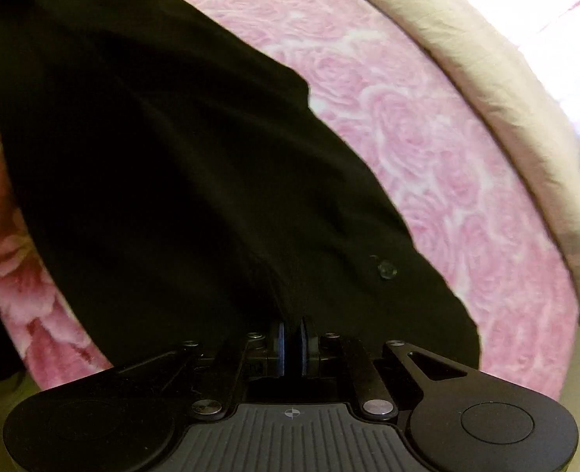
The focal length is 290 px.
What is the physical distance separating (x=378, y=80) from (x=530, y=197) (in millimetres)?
404

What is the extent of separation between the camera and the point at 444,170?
33.6cm

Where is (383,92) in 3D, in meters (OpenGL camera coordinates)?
(0.122, 0.190, -0.338)

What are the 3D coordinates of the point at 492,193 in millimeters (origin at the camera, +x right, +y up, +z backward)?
(316, 72, -376)

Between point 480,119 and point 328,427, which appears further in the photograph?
point 480,119

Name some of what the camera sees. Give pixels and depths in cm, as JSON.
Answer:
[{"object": "pink rose blanket", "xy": [441, 154], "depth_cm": 34.5}, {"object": "black garment", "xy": [167, 170], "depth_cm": 17.2}]

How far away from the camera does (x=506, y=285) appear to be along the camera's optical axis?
32.7 centimetres

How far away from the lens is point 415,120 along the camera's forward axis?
13.60 inches

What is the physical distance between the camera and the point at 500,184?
1.304ft

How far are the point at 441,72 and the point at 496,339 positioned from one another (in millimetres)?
477

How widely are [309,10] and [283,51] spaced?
0.153 meters

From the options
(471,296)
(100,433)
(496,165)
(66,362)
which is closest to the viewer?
(100,433)

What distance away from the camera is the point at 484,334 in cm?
28.4

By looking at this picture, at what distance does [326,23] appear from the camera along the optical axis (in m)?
0.355

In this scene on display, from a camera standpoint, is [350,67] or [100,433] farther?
[350,67]

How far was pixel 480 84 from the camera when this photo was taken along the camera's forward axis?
1.375 feet

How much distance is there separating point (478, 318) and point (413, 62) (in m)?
0.422

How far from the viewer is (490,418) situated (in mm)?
45
